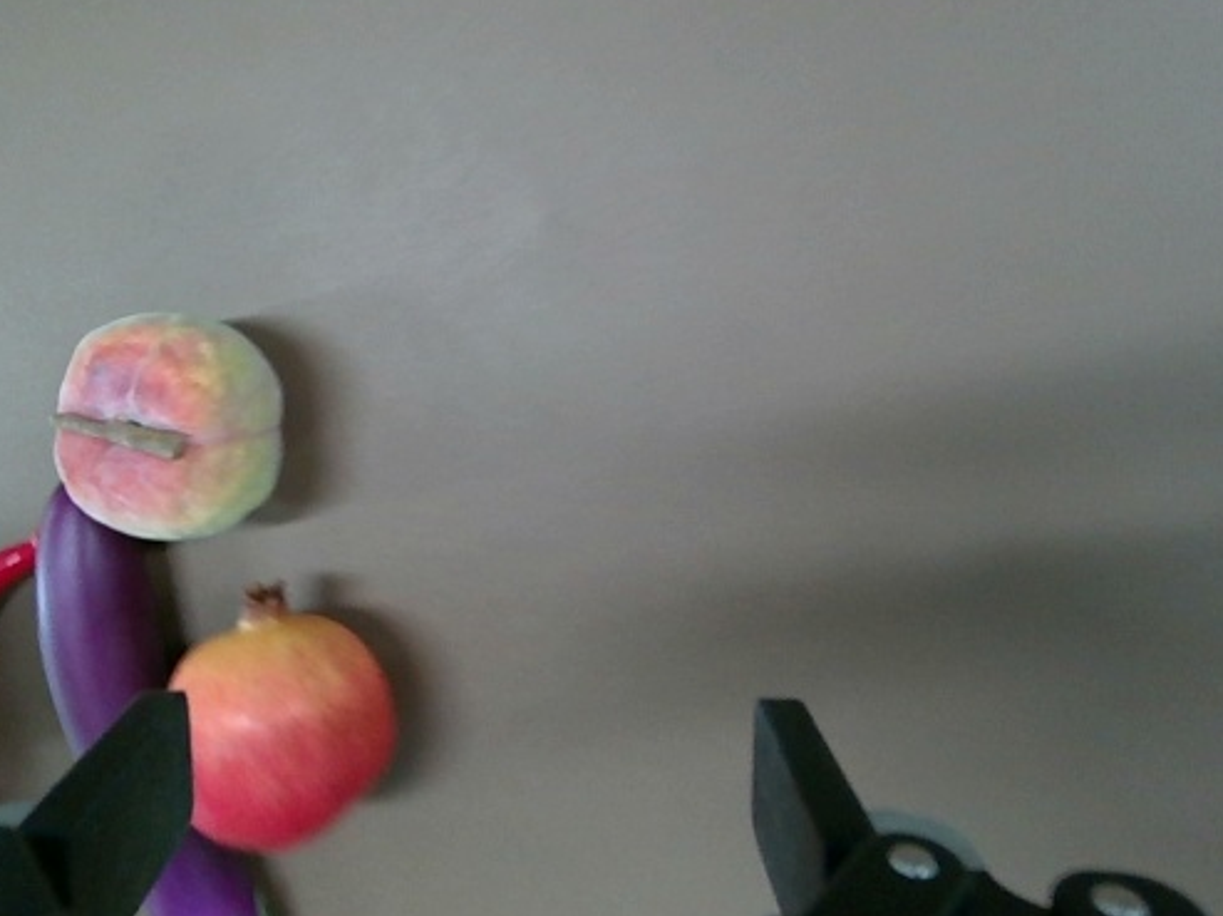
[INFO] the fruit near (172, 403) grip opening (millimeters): 70
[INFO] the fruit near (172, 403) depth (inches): 11.8
